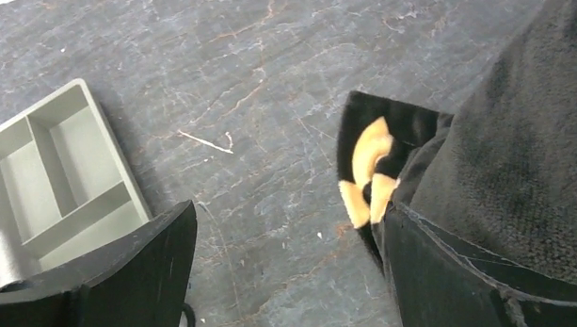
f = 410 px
Query: Depth-wise, which is further back, the point at <488, 287> or the point at <368, 310>? Answer in a sentence.
Result: Between the point at <488, 287> and the point at <368, 310>, the object deeper in the scene is the point at <368, 310>.
Query: Who's farther from the camera here, the point at <98, 217> or the point at <519, 239>? Answer in a sentence.
Result: Of the point at <98, 217> and the point at <519, 239>, the one with the larger depth is the point at <98, 217>.
Query: the point at <101, 272> vs the point at <385, 9>, which is further away
Answer in a sentence.
Result: Comparing the point at <385, 9> and the point at <101, 272>, the more distant object is the point at <385, 9>.
Query: Depth estimate for the point at <535, 291>, please. Answer in a sentence.
Result: The z-distance from the camera to the point at <535, 291> is 2.7 inches.
